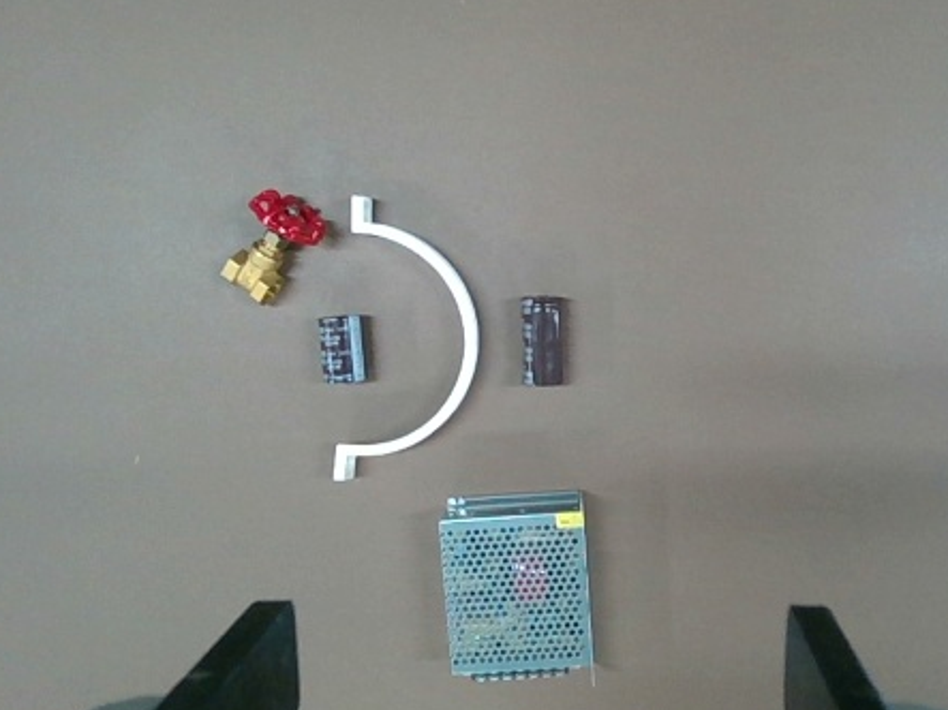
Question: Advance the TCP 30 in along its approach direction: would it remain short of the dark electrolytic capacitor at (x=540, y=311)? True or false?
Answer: False.

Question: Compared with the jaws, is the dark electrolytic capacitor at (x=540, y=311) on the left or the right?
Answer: Left.

